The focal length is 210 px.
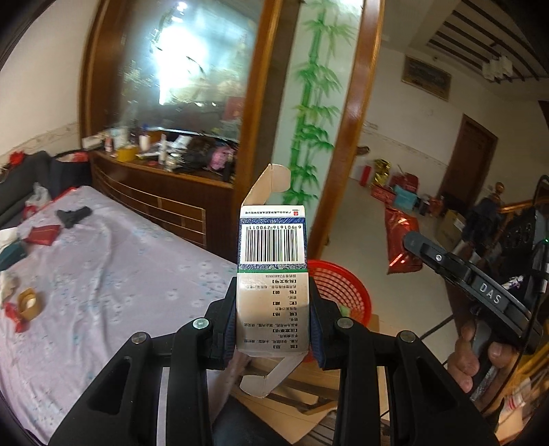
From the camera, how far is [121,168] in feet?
2.379

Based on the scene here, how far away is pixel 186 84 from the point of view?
63.4 centimetres

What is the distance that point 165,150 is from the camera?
2.132ft

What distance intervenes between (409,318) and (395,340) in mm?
1729

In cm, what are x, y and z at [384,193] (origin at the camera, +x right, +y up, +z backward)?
(187.3, 59.3, -317.6)

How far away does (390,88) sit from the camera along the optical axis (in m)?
2.709

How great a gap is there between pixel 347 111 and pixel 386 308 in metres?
1.480

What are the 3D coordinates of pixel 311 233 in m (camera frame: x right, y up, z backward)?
(0.105, -0.013, -0.582)

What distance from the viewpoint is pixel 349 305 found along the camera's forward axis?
43.2 centimetres

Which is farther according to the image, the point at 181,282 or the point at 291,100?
the point at 291,100

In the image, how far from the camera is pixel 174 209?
719 millimetres

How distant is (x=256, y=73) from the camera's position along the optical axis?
0.420 meters

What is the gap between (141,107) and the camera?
76.4 centimetres

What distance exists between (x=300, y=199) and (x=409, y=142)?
11.960ft

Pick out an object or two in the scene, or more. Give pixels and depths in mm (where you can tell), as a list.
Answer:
- lilac floral cloth (102, 274): 344 mm
- red packet (43, 235)
- red mesh trash basket (339, 288)
- cluttered wooden sideboard (164, 185): 671 mm
- yellow tape roll (29, 303)

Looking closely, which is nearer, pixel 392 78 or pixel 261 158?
pixel 261 158

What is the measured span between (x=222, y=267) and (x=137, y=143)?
753mm

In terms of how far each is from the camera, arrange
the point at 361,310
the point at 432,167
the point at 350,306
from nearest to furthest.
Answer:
the point at 361,310 → the point at 350,306 → the point at 432,167
